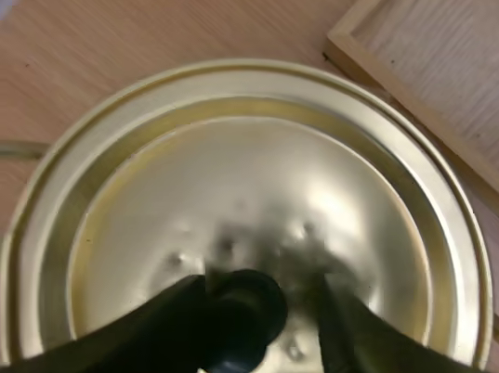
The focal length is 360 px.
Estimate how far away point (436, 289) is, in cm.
12.7
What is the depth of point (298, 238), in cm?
13.4
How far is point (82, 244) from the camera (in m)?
0.138
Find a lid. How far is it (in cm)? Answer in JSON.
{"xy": [270, 166], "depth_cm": 13.2}
